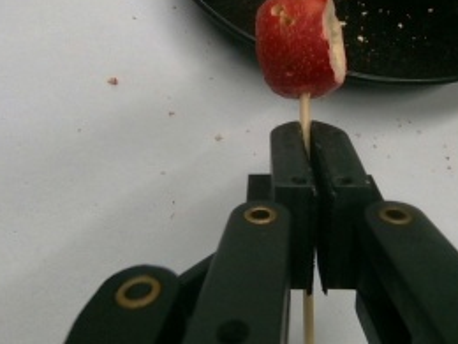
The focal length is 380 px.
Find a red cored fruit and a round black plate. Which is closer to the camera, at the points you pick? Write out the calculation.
Red cored fruit: at (298, 25), depth ≈ 8.4 cm
Round black plate: at (430, 13), depth ≈ 22.7 cm
Compare the depths: 8.4 < 22.7
Closer to the camera: red cored fruit
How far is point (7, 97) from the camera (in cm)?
16.0
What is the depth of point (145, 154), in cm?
15.3
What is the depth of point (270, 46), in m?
0.09
